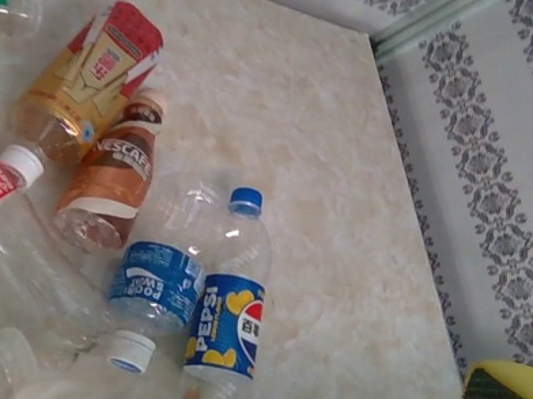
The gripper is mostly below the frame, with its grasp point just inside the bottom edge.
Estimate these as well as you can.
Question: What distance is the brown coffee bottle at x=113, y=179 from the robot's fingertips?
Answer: 31.1 cm

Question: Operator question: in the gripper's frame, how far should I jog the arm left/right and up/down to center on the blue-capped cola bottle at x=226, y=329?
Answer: 2.4 cm right / 21.1 cm down

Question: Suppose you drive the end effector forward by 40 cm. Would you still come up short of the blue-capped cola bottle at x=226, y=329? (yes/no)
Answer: No

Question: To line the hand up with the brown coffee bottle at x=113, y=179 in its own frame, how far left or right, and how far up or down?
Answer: 6.1 cm left / 9.6 cm down

